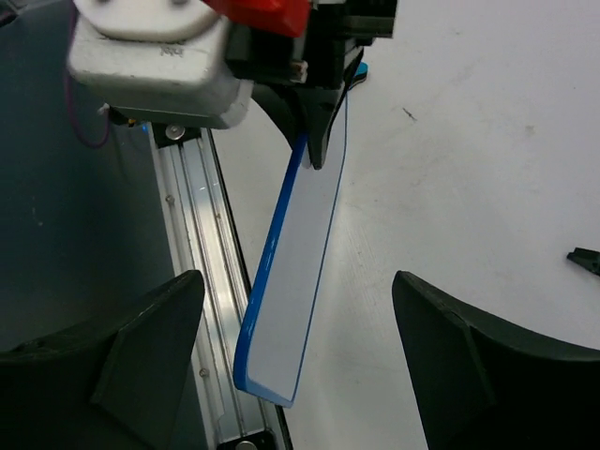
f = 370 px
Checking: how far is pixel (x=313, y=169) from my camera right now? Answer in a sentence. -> The camera is 24.3 cm from pixel (x=313, y=169).
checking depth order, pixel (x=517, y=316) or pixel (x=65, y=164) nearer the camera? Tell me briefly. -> Looks like pixel (x=517, y=316).
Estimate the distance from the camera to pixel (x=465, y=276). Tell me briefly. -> 46.9 cm from the camera.
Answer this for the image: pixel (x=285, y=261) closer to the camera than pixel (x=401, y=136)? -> yes
